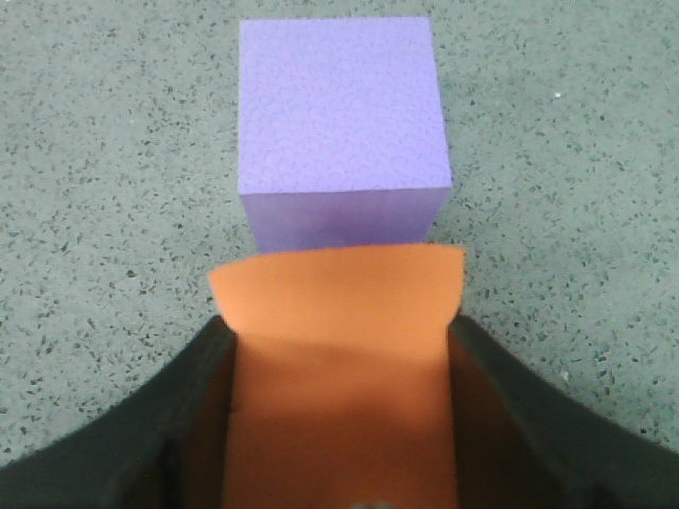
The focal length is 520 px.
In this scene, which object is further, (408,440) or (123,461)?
(408,440)

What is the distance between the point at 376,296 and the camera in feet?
0.36

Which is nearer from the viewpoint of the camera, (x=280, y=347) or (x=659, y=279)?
(x=280, y=347)

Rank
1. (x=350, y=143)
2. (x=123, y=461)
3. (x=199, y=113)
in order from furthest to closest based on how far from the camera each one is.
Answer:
(x=199, y=113) → (x=350, y=143) → (x=123, y=461)

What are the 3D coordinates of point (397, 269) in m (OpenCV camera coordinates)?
(0.012, 0.008, 0.112)

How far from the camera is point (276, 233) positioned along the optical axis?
0.17 m

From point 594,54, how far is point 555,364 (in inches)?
5.62

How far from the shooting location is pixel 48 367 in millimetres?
183

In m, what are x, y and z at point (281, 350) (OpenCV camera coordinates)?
(-0.012, 0.025, 0.107)

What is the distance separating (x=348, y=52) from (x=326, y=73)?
0.01m

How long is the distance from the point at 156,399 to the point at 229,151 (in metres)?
0.15

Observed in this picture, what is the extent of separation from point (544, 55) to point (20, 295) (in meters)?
0.24

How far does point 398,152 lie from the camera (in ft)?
0.49

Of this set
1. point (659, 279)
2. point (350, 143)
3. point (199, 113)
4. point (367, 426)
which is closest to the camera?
point (367, 426)

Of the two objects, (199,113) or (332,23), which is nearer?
(332,23)

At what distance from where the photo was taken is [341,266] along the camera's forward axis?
0.11 meters

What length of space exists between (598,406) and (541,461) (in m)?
0.13

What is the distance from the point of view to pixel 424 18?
167 millimetres

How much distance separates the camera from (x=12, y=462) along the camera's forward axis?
2.61 inches

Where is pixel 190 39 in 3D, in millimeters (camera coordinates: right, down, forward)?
(-68, -86, 236)

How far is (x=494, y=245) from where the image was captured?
20.4 cm

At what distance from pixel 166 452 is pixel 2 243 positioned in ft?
0.55

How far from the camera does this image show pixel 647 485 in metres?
0.06
